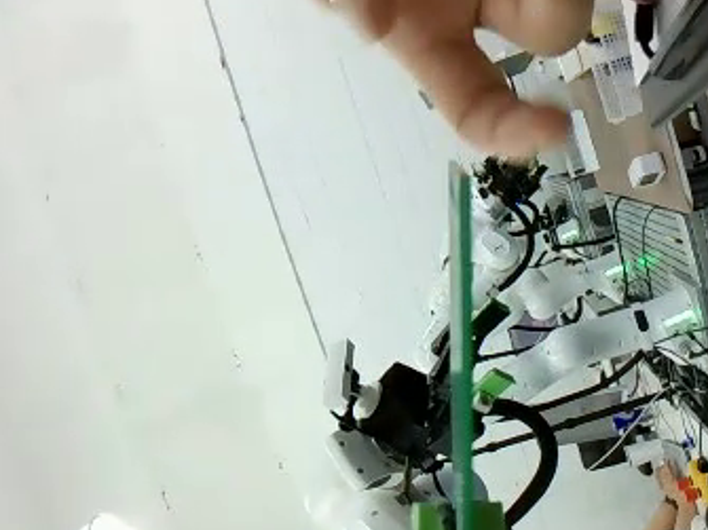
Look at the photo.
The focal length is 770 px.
how far away is the surface at (72, 478) from the camera in this shot
Measure in feet.
=> 14 ft.
Guess how far the surface at (609, 174) is from the lens. Measure in feet.
=> 7 ft.
So how far away from us is the surface at (178, 512) in this picture (feet)?
=> 14 ft.
